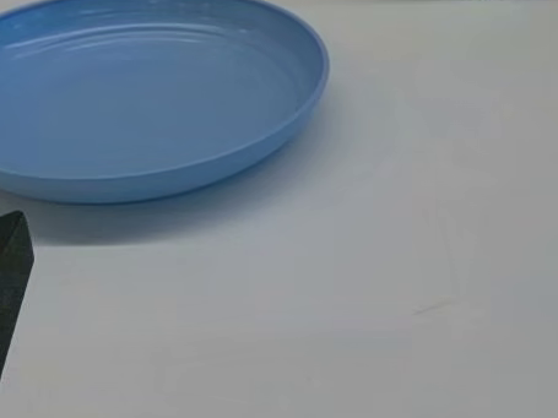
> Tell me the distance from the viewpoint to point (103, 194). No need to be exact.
Approximately 31 centimetres
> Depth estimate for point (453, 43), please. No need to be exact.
Approximately 46 centimetres
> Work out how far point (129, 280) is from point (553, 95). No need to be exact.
Approximately 24 centimetres
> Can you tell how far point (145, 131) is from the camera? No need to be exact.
Approximately 37 centimetres
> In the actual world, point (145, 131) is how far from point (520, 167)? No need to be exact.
Approximately 17 centimetres
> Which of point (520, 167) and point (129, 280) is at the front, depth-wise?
Point (129, 280)
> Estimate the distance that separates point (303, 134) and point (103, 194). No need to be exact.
Approximately 11 centimetres
